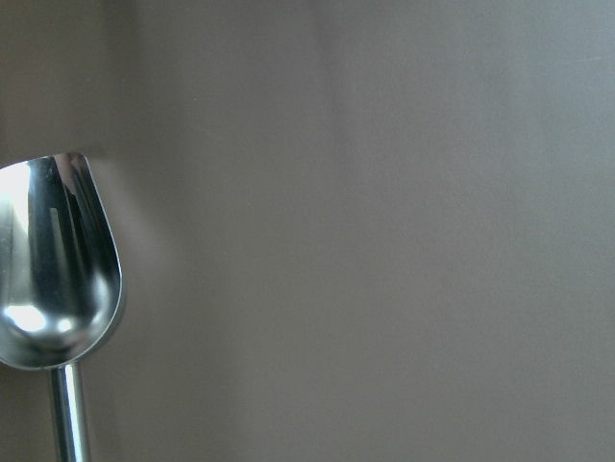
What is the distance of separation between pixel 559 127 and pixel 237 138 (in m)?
0.237

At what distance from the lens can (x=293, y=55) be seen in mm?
325

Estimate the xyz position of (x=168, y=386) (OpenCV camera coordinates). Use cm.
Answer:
(-10.2, 11.4, 32.2)

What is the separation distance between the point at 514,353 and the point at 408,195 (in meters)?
0.139

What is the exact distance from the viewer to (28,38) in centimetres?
32.3

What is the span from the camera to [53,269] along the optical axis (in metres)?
0.303

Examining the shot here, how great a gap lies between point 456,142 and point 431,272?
0.097 m

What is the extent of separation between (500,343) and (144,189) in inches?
11.14

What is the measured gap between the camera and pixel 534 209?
0.327 m

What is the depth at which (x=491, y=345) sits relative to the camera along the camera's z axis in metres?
0.326

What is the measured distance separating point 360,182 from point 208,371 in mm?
177

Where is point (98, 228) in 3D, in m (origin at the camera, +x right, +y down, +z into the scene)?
(-0.143, -0.001, 0.303)

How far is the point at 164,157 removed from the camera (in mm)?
323

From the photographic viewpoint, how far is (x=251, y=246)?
1.063ft

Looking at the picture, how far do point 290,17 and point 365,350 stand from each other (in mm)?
250

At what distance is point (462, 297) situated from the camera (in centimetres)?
32.6

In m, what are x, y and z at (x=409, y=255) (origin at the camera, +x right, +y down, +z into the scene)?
(0.074, 0.019, 0.325)

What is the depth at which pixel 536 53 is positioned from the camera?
32.8 centimetres
